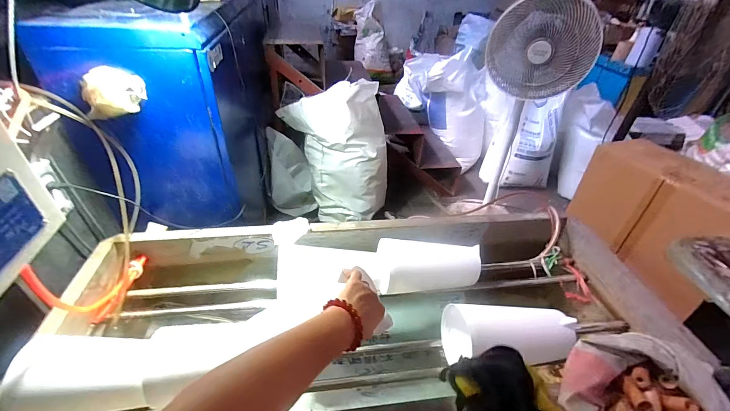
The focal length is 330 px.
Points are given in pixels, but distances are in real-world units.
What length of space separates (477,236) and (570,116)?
1441 millimetres

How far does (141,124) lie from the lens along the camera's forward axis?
72.4 cm

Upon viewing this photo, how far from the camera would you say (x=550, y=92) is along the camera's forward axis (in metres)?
1.219

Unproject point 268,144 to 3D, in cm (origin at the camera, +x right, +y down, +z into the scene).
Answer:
(-40.2, -25.4, 136.6)

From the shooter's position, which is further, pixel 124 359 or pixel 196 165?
pixel 196 165

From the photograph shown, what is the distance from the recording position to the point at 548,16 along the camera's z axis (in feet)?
3.614

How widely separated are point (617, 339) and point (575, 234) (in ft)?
1.406

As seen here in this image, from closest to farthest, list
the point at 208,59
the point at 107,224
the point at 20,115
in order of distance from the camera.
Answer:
the point at 20,115, the point at 208,59, the point at 107,224

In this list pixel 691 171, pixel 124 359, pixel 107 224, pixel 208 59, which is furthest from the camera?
pixel 691 171

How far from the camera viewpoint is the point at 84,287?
656mm

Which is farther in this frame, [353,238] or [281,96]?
[281,96]

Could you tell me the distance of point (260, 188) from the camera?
125.2 centimetres

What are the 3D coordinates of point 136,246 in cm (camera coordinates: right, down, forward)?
(-51.3, 9.3, 73.5)

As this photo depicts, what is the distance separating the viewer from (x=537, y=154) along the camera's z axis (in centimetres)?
181.6

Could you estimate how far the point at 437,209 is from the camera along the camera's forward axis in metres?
1.714

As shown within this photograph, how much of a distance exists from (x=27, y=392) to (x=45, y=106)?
0.523 metres

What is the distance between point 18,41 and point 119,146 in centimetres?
22.8

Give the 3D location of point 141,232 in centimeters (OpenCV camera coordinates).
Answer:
(-53.9, 6.4, 79.0)

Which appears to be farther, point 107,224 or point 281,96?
point 281,96

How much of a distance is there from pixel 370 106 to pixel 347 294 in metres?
1.015

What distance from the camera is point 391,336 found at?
2.881ft

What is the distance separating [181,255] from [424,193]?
1.262 m

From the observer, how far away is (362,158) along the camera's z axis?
1.344m
